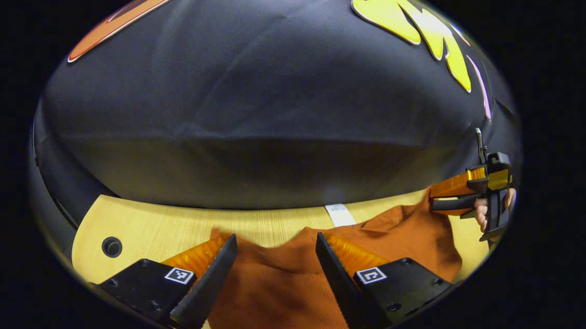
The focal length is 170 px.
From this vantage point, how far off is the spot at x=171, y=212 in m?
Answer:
0.228
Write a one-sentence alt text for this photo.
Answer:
A fisheye view shows black-and-orange gripper jaws over a rust-orange cloth on a table, with a dark draped backdrop behind and another gripper held at the right.
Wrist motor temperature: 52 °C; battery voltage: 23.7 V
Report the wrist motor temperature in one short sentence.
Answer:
The wrist motor temperature is 52 °C.
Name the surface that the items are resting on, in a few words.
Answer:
A light wood-look tabletop
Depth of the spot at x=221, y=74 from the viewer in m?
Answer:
0.107
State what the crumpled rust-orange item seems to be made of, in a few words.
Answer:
Soft woven fabric
